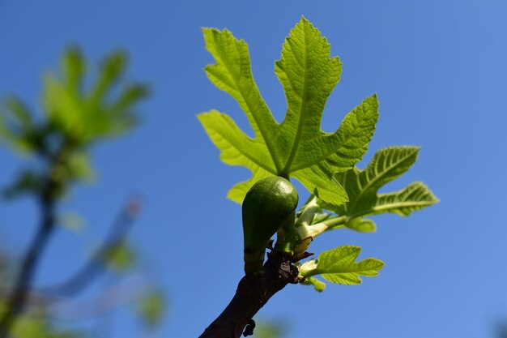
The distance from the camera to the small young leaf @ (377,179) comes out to 0.253m.
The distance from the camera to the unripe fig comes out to 0.203m.
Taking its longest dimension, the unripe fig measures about 0.029m.
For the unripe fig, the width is 0.015m.
